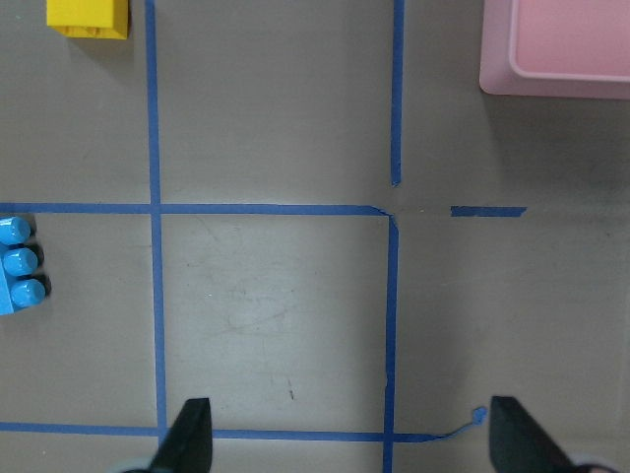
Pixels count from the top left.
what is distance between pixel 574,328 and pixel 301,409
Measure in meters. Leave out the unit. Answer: 0.29
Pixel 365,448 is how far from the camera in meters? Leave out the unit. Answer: 0.48
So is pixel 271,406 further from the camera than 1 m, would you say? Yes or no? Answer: no
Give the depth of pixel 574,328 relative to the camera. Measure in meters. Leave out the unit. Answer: 0.46
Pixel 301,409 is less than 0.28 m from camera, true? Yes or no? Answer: no
